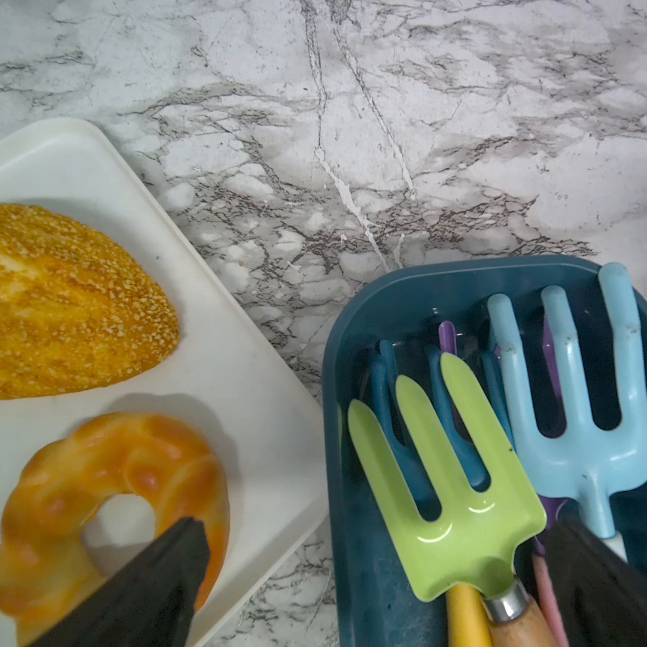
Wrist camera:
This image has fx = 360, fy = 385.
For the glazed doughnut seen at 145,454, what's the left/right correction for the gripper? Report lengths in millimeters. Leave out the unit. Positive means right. -108
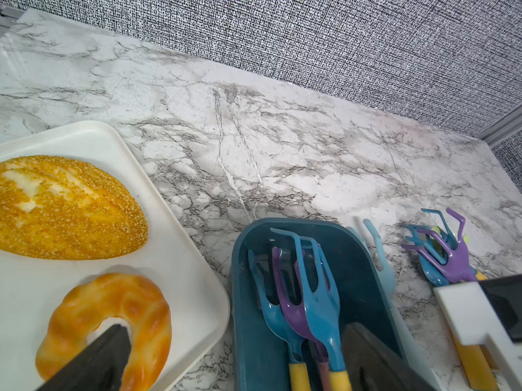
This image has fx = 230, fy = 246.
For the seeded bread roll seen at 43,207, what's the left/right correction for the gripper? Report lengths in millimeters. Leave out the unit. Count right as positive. -163
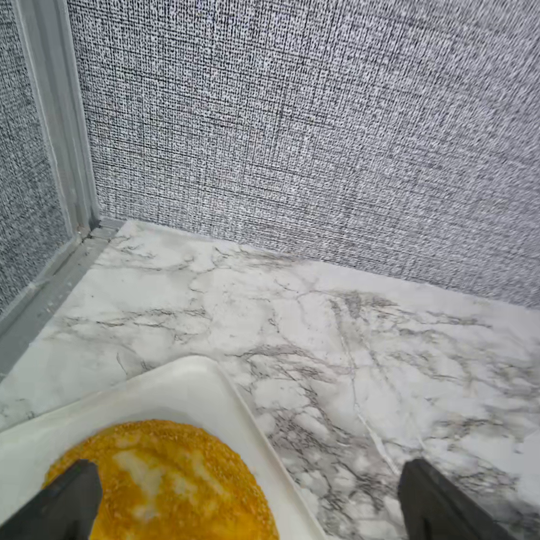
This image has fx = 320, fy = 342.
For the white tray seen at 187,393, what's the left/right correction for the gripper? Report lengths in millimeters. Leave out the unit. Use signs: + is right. -55
